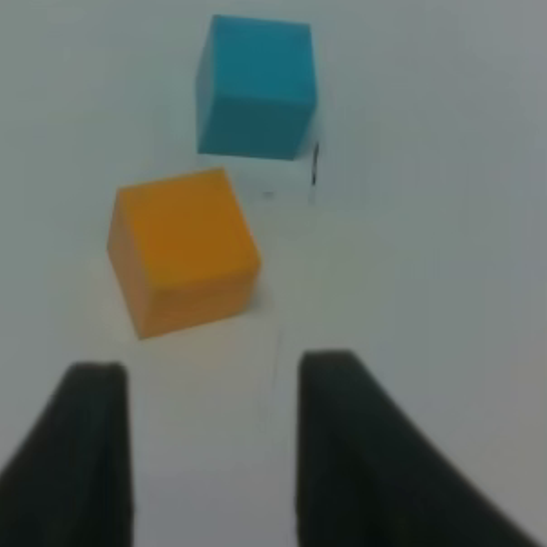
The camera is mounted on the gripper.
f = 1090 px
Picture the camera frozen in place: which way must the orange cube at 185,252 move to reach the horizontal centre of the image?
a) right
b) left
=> a)
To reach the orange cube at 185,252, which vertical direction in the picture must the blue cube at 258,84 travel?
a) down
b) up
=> a)
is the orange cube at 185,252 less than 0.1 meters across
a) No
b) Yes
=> b)
